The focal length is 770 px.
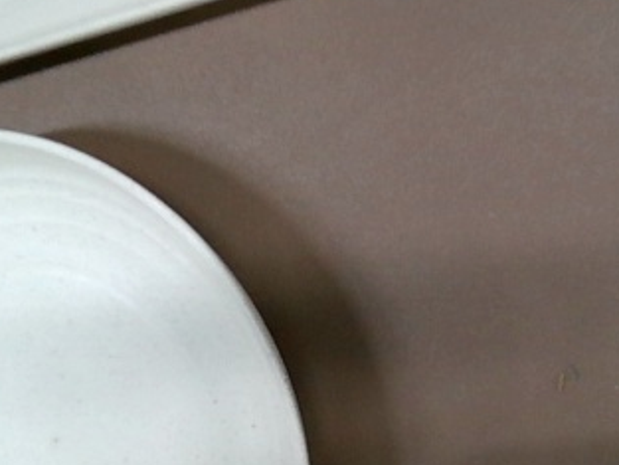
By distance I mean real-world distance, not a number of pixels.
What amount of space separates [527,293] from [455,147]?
0.142 feet

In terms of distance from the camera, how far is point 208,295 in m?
0.223

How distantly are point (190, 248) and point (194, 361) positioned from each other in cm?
3.6

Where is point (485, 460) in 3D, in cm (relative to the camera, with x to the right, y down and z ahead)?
(5.0, 6.4, 20.7)

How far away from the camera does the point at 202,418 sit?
23.3cm

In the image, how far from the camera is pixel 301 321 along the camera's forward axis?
223 mm

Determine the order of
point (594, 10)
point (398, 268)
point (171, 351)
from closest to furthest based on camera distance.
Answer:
point (594, 10), point (398, 268), point (171, 351)

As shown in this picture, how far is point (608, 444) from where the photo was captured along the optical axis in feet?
0.636

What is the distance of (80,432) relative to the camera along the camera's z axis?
9.96 inches

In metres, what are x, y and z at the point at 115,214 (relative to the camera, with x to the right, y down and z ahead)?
(-0.055, -0.004, 0.231)

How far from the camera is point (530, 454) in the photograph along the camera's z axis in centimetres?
20.2

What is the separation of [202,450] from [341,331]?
0.193 ft

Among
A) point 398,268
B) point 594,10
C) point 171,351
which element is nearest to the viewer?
point 594,10

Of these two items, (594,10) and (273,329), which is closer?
(594,10)

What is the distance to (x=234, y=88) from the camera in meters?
0.225

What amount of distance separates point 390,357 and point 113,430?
0.096 m

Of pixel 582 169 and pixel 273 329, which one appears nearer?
pixel 582 169

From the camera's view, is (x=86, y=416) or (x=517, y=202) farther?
(x=86, y=416)

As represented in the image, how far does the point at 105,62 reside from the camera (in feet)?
0.785

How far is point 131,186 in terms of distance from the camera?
8.43 inches

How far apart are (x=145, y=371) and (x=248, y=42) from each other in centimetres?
10.2

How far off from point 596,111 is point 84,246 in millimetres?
152

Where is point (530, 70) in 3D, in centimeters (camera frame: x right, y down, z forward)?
(5.6, -4.1, 19.5)
